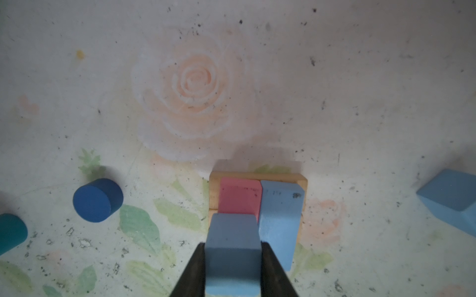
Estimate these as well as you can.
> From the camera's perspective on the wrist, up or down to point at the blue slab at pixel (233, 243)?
Up.
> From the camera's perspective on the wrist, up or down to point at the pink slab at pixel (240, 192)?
Up.
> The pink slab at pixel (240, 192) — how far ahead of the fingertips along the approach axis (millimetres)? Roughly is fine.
28 millimeters.
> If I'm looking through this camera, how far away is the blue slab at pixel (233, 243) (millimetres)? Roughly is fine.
85 millimeters.
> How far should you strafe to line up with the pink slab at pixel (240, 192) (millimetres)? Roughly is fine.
6 millimeters to the right.
